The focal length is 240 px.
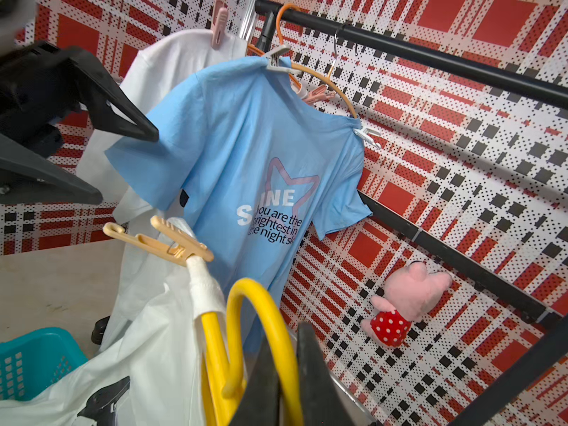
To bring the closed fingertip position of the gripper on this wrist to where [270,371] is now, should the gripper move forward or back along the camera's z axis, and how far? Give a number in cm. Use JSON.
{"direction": "back", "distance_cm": 2.5}

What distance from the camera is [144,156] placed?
0.292m

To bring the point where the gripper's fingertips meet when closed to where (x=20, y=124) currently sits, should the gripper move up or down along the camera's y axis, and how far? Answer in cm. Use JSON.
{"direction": "up", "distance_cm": 11.4}

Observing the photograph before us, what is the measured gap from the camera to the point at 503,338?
488 millimetres

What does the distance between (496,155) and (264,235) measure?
18.93 inches

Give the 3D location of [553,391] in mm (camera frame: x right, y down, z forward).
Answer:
(513, 316, 453)

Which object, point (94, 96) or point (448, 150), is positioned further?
point (448, 150)

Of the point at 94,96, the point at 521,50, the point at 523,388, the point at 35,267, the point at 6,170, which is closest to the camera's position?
the point at 6,170

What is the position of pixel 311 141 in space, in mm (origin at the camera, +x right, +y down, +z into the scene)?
(51, -124, 440)

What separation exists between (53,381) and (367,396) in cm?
70.8

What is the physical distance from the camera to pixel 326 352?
740 mm

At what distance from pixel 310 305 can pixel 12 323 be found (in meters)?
0.680

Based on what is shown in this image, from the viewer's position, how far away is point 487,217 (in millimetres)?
481

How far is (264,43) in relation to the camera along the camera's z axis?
17.38 inches

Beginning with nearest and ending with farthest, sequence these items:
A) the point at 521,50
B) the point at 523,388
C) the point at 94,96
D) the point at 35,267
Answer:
the point at 94,96 → the point at 523,388 → the point at 521,50 → the point at 35,267

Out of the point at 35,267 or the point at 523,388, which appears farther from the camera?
the point at 35,267

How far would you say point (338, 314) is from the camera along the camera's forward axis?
0.706 metres

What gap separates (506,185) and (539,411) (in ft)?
1.373

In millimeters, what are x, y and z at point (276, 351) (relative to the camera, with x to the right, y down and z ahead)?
(-2, 40, 74)

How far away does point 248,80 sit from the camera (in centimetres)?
32.7

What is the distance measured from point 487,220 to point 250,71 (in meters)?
0.524

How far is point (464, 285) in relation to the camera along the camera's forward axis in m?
0.515

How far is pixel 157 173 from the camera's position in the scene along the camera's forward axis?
298mm

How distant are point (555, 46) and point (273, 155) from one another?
52.5 centimetres

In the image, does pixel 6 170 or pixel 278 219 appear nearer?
pixel 6 170

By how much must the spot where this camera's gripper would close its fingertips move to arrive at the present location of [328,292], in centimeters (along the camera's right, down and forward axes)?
(13.2, 17.3, 62.2)

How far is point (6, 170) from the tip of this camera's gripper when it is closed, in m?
0.230
